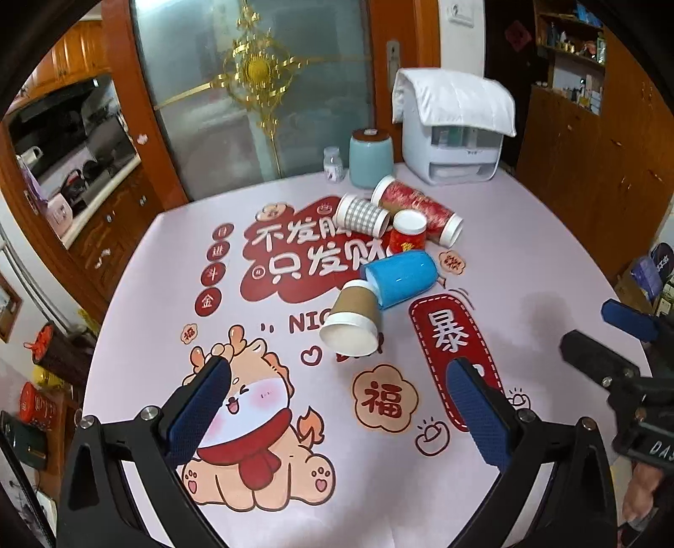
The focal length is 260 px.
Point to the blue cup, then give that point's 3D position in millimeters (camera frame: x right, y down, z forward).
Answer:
(400, 280), at (91, -7, 354)

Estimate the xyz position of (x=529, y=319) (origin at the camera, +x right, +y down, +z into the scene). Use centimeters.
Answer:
(32.5, 5.6, 34.3)

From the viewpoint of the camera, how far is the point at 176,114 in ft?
1.648

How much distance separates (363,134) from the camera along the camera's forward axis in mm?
535

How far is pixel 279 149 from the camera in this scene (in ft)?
2.205

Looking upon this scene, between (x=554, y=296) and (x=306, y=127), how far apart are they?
74.1 cm

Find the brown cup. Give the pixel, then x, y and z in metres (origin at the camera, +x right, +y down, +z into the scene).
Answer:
(352, 319), at (0.020, 0.039, 0.304)

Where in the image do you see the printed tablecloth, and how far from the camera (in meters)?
[139,270], 0.511 meters

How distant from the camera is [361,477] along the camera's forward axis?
23.9 centimetres

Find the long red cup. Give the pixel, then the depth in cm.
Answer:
(418,205), 43.9 cm

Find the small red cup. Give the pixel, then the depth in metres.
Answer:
[405, 236], 0.396 metres

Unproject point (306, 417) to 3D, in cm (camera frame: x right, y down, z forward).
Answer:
(-3.7, 16.5, 29.4)

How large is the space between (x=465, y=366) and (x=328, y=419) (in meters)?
0.240

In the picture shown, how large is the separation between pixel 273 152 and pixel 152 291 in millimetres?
506

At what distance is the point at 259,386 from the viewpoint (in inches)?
12.74

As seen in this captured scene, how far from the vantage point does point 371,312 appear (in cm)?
32.4

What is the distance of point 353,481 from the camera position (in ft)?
0.778

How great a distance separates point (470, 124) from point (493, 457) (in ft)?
2.060

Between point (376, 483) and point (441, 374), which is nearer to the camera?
point (376, 483)

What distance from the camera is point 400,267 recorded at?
359 mm

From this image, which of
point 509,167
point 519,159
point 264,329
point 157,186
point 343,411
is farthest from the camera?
point 509,167

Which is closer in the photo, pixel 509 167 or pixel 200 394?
pixel 200 394

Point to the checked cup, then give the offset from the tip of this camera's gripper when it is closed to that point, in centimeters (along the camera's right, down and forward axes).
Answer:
[362, 213], offset (4.9, -16.6, 32.7)
